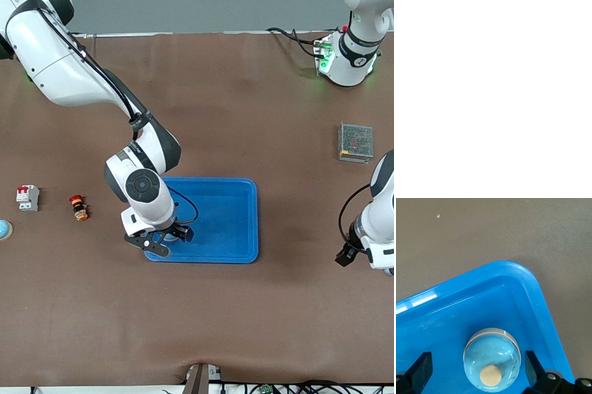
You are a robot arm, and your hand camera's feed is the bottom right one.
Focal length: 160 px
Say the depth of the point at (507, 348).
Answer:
6.1 inches.
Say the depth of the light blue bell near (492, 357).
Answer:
5.9 inches.
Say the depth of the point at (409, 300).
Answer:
6.1 inches.
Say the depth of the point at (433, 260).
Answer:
7.1 inches.
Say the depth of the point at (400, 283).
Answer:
7.3 inches.
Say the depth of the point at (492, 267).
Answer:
5.8 inches.
